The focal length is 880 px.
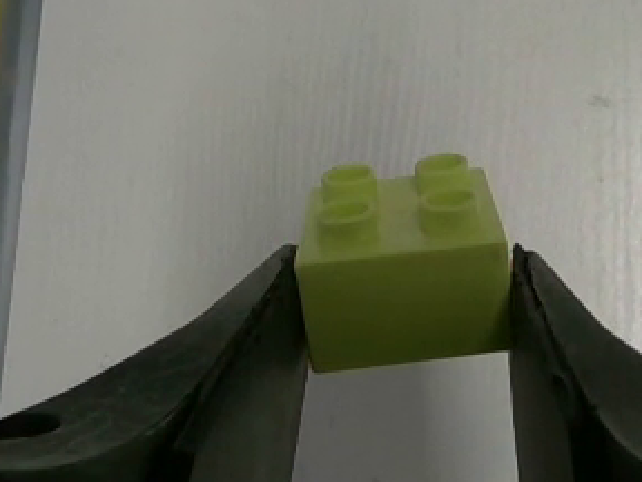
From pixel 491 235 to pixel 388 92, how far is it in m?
0.176

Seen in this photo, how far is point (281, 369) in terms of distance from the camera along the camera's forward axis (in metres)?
0.119

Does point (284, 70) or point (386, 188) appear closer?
point (386, 188)

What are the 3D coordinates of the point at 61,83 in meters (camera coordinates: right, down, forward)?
(-0.093, -0.057, 0.328)

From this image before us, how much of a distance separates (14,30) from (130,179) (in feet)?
0.258

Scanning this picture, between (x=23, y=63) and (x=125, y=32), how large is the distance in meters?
0.045

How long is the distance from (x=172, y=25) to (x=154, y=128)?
0.123 ft

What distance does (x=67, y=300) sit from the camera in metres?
0.322

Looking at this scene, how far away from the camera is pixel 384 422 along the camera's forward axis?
291mm

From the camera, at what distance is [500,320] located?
131 millimetres

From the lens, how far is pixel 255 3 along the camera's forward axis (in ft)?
1.020

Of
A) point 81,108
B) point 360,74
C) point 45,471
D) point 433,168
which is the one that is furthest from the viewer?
point 81,108

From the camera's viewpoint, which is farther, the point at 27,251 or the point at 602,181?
the point at 27,251

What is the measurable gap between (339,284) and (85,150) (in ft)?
0.708

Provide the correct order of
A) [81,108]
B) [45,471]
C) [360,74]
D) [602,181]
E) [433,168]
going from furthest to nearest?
[81,108] → [360,74] → [602,181] → [433,168] → [45,471]

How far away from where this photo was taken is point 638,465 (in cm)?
6.1

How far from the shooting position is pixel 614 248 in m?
0.274

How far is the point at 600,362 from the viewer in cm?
9.3

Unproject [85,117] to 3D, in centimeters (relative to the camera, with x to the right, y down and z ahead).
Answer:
(-8.3, -4.5, 32.5)

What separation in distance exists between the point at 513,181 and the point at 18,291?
0.178 m

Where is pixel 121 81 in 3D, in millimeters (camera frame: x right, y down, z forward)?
(-70, -58, 322)

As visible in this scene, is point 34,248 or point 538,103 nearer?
point 538,103

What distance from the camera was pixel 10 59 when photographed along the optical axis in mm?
341
